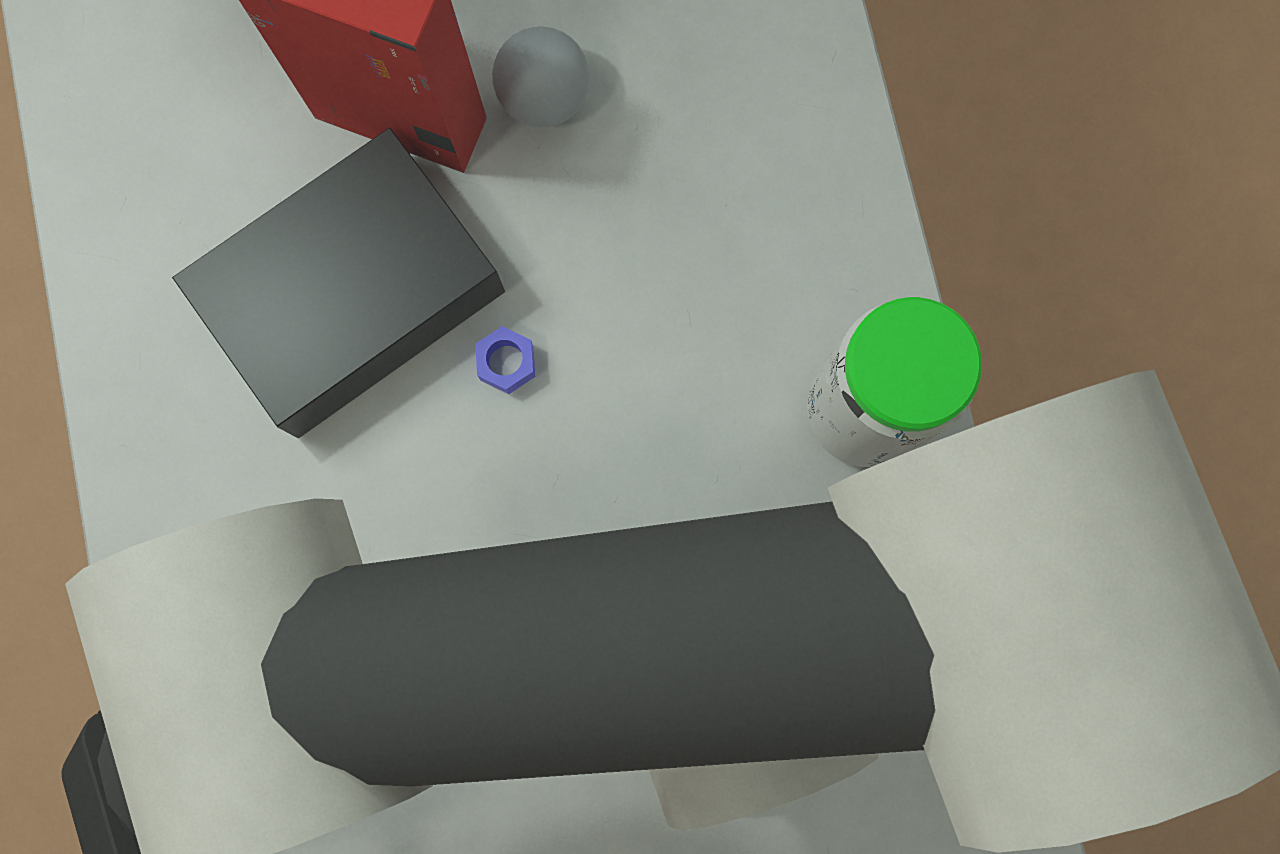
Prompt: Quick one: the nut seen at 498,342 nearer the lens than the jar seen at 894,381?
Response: No.

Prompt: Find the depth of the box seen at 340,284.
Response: Approximately 723 millimetres.

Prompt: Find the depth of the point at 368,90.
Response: The depth is 696 millimetres.

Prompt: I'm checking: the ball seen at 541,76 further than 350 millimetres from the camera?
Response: Yes.

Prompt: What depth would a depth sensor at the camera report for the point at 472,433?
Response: Depth: 758 millimetres.

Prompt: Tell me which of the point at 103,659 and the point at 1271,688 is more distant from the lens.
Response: The point at 103,659 is the more distant one.

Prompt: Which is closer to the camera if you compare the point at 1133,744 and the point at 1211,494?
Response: The point at 1133,744, it seems.

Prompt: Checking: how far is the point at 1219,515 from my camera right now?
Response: About 1523 millimetres.

